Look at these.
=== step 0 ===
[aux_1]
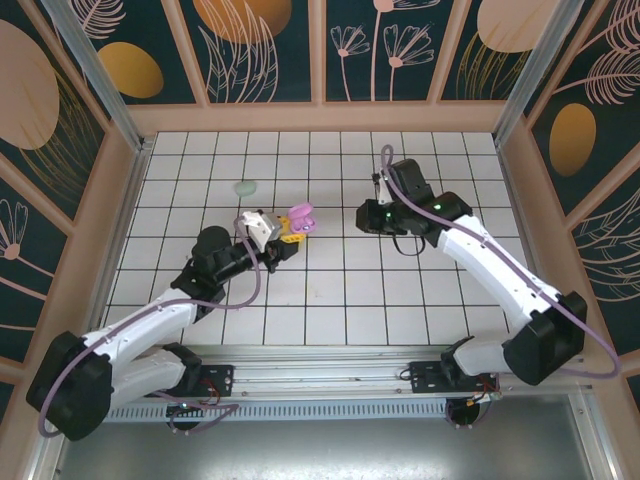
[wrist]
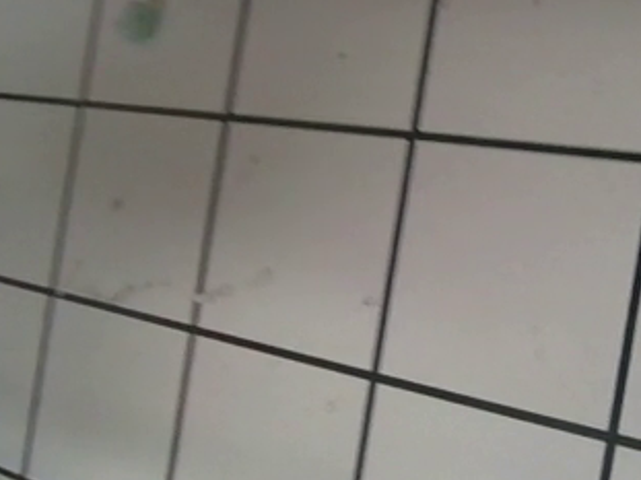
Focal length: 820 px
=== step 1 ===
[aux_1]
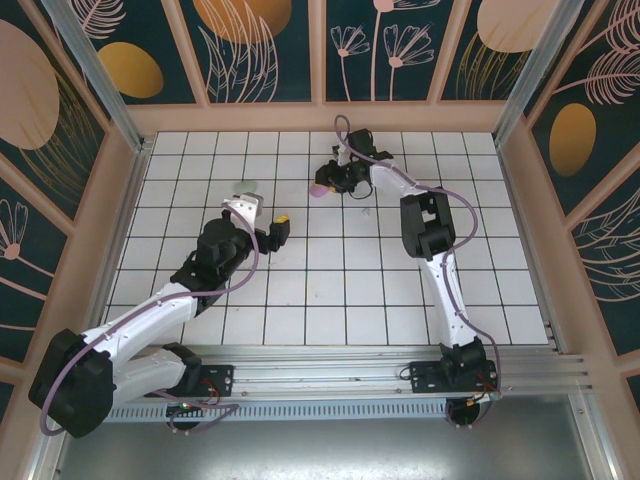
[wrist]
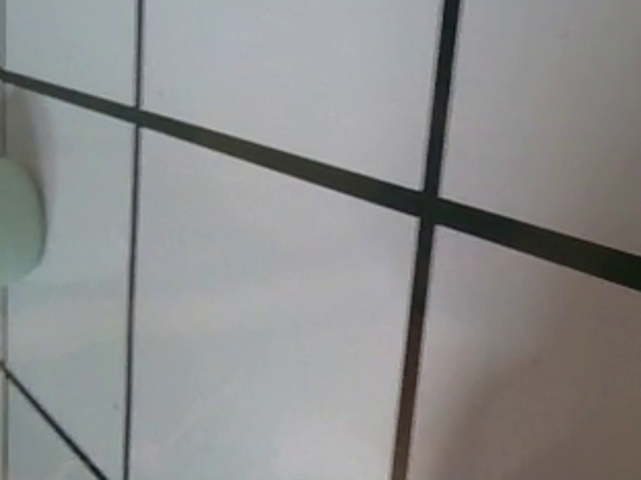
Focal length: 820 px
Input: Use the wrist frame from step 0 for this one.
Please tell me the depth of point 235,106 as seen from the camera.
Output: 38.6 centimetres
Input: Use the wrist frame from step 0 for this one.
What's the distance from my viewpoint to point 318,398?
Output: 34.8 centimetres
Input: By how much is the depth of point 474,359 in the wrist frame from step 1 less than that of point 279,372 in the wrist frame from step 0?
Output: 24.9 centimetres
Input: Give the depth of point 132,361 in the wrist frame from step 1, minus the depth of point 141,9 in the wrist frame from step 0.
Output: -21.9 centimetres
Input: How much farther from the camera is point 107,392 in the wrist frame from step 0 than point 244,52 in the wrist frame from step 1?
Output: 26.4 centimetres
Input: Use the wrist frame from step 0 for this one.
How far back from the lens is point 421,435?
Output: 31.9 centimetres
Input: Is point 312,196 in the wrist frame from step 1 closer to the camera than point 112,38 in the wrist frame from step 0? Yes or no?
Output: Yes
